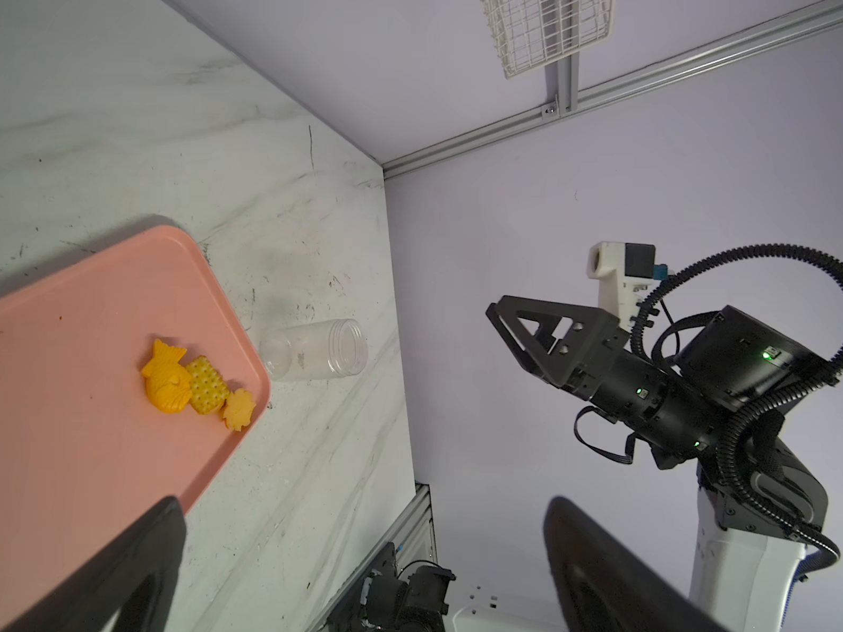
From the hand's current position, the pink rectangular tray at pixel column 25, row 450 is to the left.
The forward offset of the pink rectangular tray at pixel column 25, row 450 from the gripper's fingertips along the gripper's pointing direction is 12cm.
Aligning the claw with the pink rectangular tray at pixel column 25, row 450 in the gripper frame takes 24cm left and 10cm down.
